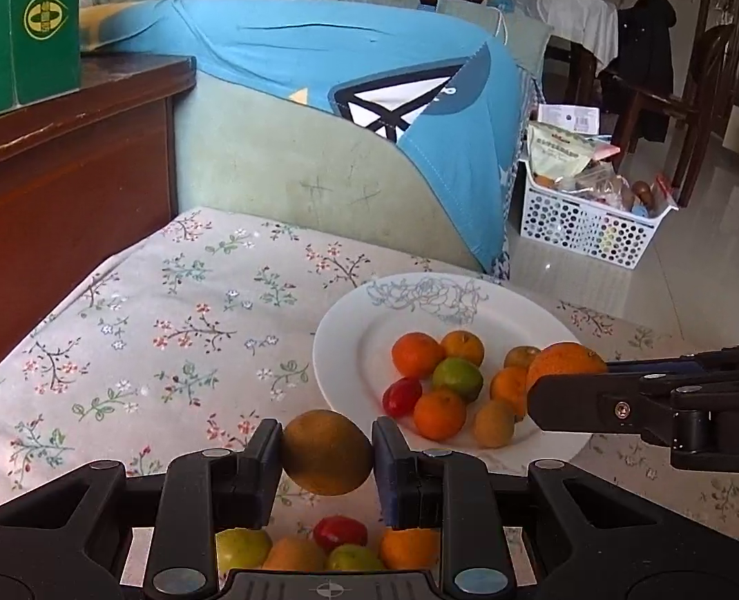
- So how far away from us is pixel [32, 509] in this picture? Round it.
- 7 cm, roughly.
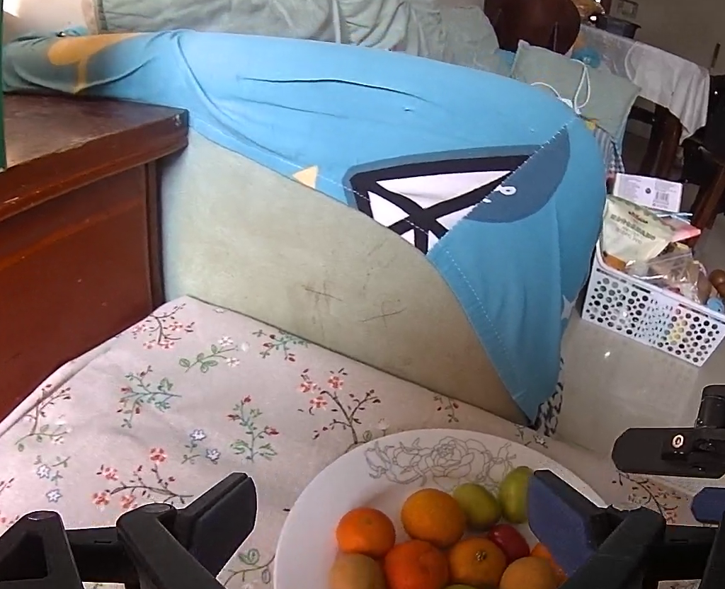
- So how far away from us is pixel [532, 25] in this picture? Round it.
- 170 cm, roughly.
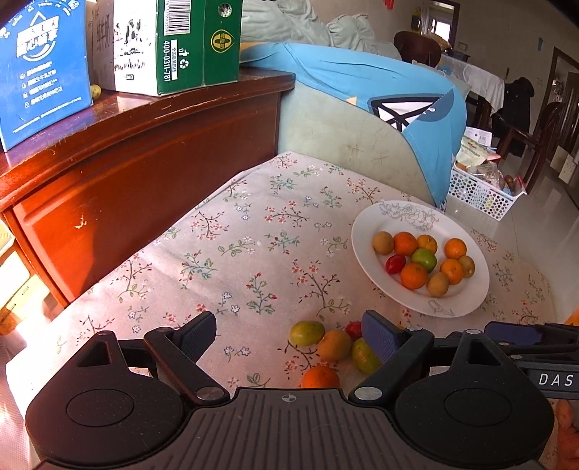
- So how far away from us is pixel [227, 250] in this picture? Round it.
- 32 cm, roughly.
